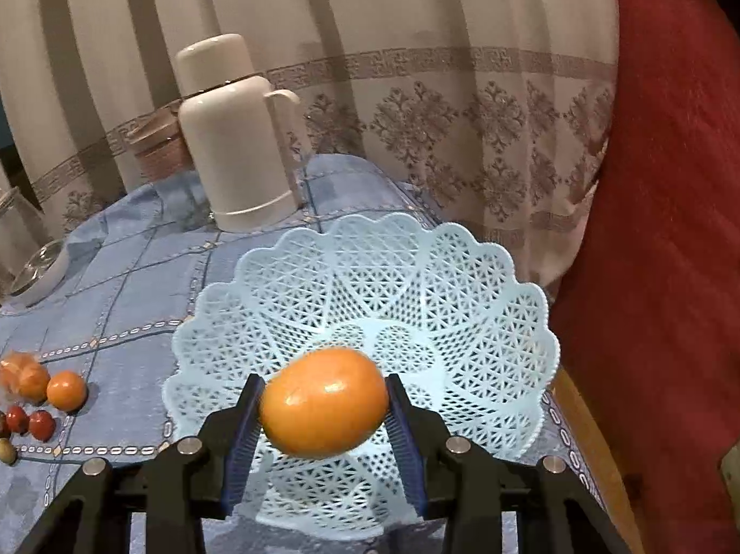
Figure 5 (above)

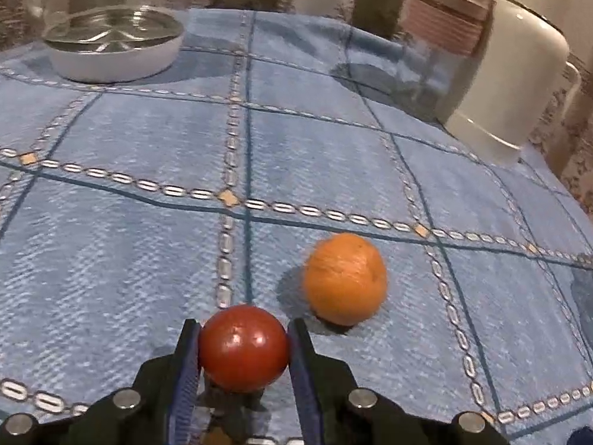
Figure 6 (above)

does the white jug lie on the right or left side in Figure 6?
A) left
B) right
B) right
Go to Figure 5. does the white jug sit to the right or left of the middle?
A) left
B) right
A) left
